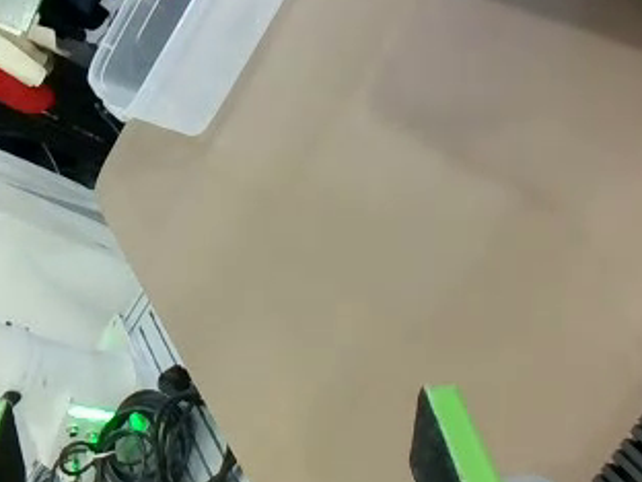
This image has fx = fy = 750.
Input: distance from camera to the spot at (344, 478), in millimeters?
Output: 507mm
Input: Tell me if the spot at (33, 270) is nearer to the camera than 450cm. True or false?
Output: true
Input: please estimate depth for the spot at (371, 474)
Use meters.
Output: 0.49m
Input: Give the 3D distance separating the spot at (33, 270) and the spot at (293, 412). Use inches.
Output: 66in
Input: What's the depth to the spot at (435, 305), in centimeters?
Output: 50cm
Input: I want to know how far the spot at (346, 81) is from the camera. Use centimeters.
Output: 66cm
